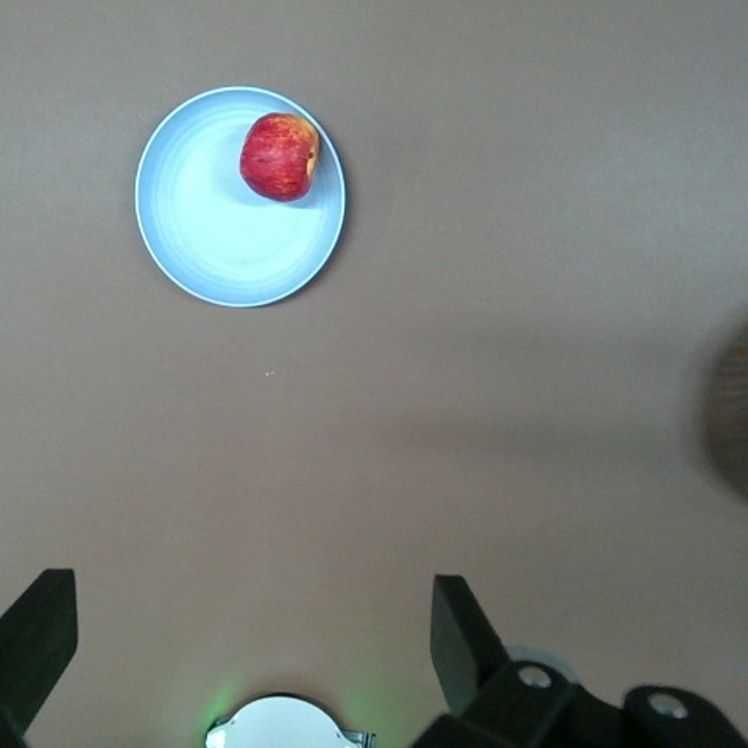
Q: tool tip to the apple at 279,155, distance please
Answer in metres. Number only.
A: 0.421
